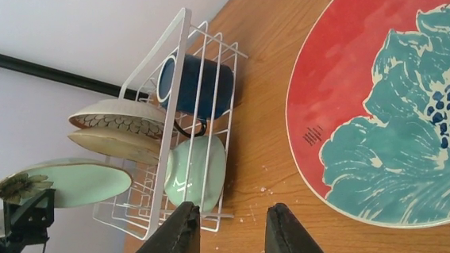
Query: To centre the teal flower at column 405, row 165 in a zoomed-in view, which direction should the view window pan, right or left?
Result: right
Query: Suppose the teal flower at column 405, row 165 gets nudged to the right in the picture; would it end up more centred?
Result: no
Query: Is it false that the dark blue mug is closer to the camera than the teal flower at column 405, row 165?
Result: yes
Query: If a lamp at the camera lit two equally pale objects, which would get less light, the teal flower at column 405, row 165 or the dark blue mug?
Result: the dark blue mug
